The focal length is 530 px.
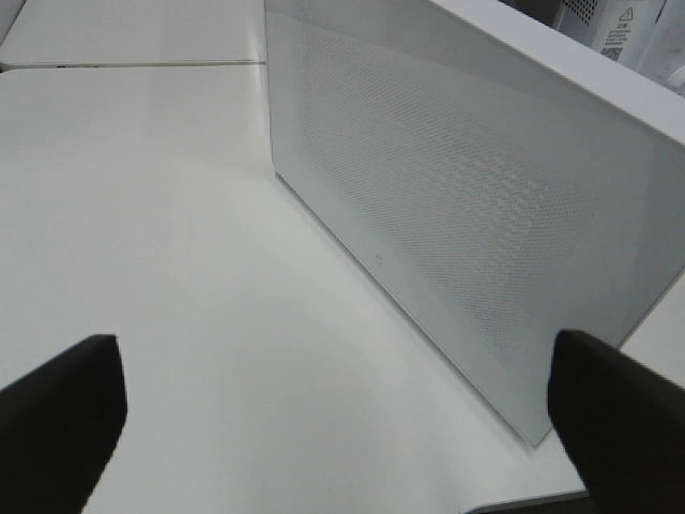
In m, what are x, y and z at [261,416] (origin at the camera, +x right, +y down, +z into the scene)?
(-0.055, 0.127, 0.370)

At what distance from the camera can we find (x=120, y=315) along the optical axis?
1.375 ft

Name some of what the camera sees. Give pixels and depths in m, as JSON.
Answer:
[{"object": "microwave door", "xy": [460, 181], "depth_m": 0.300}]

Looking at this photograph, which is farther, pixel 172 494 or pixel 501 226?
pixel 172 494

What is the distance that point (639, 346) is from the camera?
1.386ft

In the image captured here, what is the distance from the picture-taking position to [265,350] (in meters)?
0.403

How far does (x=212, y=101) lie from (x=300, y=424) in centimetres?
39.4

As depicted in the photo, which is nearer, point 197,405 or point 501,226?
point 501,226

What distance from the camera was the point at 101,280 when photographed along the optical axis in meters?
0.441

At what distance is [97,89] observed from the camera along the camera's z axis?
0.617 meters

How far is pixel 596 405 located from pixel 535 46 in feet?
0.582

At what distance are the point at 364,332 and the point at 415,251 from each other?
8.8 cm

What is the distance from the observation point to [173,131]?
1.878ft

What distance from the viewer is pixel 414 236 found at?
0.362 meters

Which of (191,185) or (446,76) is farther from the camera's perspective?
(191,185)

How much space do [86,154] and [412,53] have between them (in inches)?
15.42

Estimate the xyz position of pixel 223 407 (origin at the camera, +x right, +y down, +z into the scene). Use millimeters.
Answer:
(-82, 122, 373)

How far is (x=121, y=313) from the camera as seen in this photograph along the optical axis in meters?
0.421
